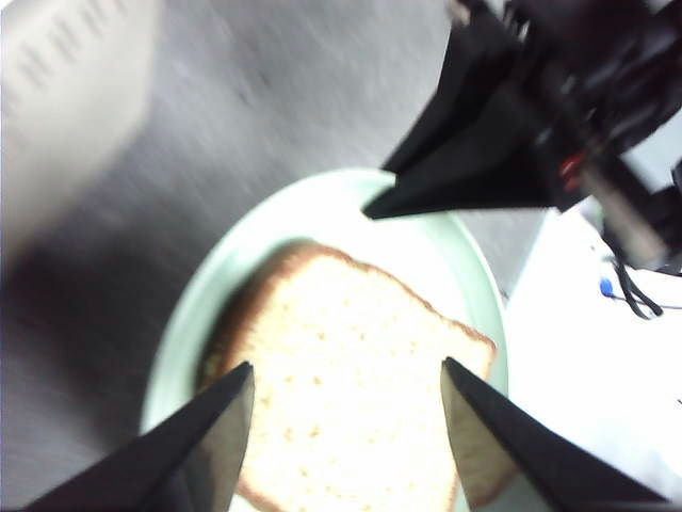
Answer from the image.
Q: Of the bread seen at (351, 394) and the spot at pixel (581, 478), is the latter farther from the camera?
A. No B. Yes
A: A
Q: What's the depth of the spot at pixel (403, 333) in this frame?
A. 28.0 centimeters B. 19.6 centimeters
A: B
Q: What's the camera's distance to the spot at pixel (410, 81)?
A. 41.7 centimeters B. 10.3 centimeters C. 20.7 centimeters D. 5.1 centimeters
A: A
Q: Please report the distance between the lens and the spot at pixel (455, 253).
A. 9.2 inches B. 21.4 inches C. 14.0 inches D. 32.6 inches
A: A
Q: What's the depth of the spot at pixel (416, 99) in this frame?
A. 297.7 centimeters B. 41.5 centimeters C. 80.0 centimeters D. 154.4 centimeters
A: B
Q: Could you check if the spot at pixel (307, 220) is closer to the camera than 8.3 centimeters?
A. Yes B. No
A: B
